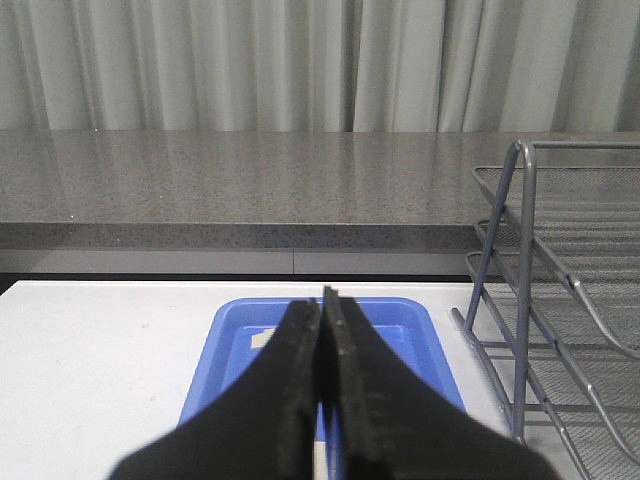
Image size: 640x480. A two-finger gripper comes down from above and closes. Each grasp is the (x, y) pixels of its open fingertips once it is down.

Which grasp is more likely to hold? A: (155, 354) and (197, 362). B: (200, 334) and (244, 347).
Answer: B

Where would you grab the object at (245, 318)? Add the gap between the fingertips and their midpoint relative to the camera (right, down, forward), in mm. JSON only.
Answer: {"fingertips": [[198, 349], [238, 359]], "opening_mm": 54, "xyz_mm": [-119, 159, 572]}

